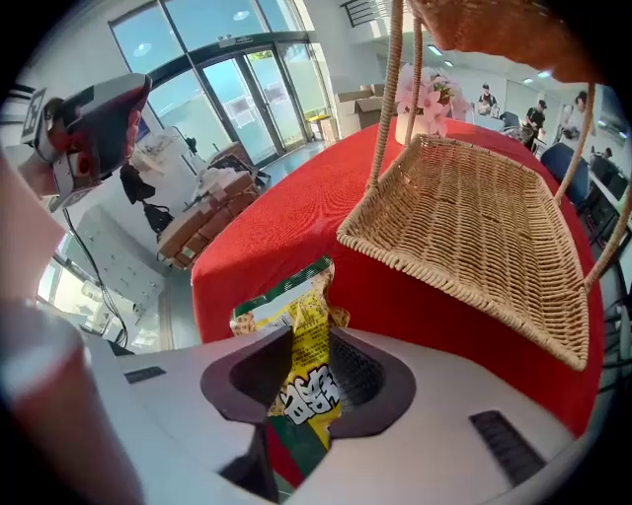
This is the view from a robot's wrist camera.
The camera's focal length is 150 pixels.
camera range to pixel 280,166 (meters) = 2.59
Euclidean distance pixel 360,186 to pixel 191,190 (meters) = 2.64
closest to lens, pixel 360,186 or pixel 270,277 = pixel 270,277
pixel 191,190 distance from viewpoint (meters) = 1.81
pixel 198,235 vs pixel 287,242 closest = pixel 287,242
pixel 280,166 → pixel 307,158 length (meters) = 0.53
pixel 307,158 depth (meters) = 2.48
